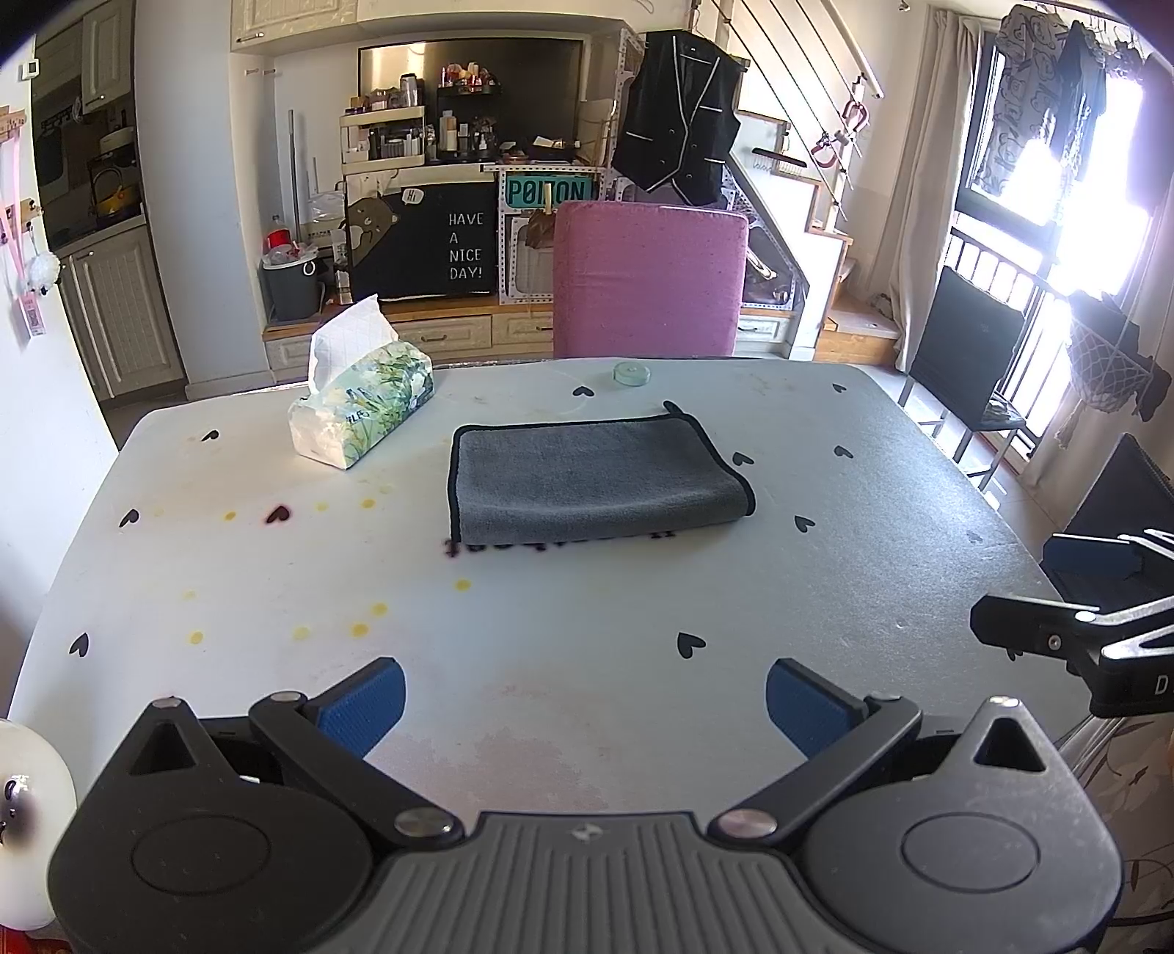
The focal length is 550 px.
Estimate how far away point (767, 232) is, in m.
2.005
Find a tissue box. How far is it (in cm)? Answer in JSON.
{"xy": [340, 422], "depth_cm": 51.5}
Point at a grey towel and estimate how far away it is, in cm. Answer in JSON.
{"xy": [646, 475], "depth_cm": 56.0}
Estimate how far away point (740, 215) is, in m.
1.769
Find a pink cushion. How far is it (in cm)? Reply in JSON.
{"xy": [646, 279], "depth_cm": 184.0}
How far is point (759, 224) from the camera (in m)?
1.972
